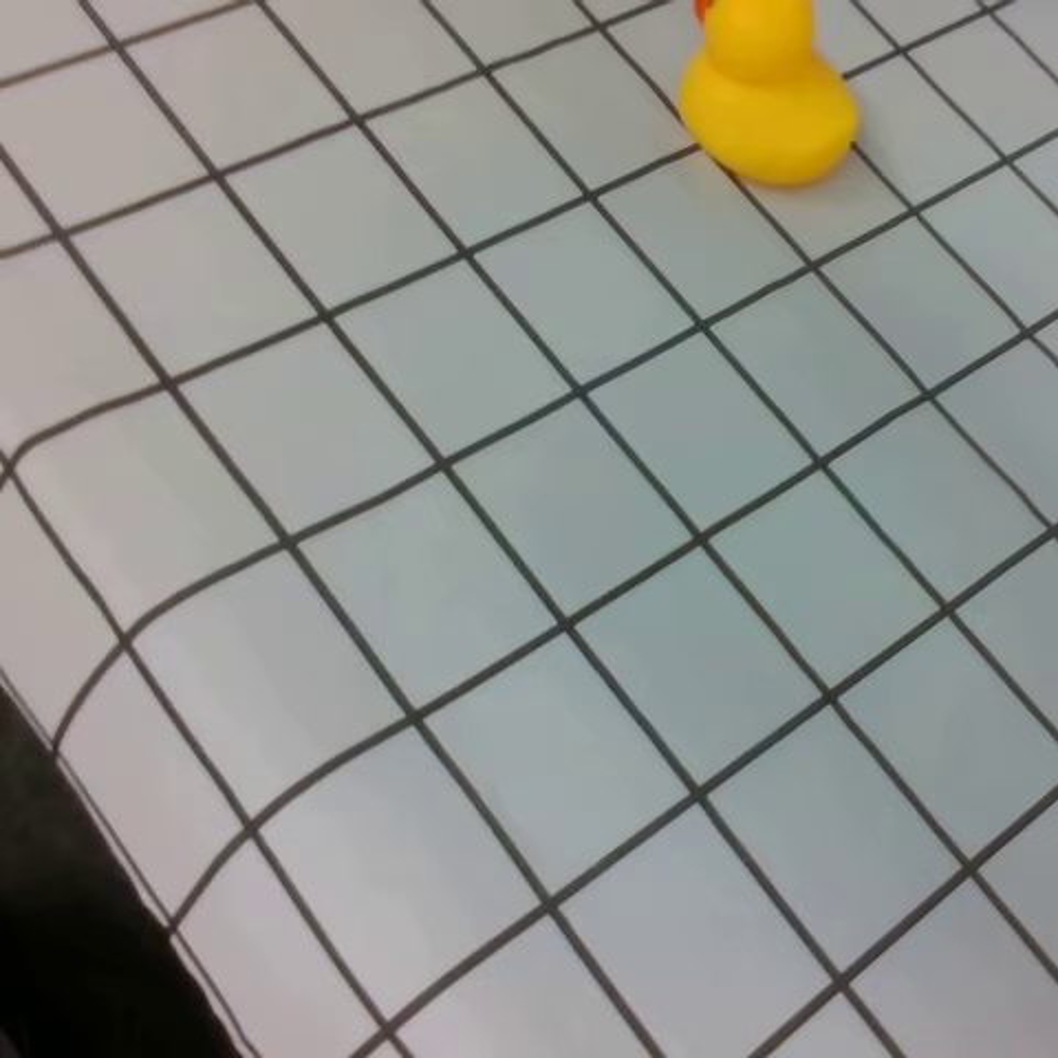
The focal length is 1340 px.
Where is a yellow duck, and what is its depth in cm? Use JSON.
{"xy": [772, 111], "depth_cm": 35.8}
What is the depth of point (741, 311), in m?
0.35
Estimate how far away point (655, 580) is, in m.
0.31
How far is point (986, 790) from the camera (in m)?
0.31
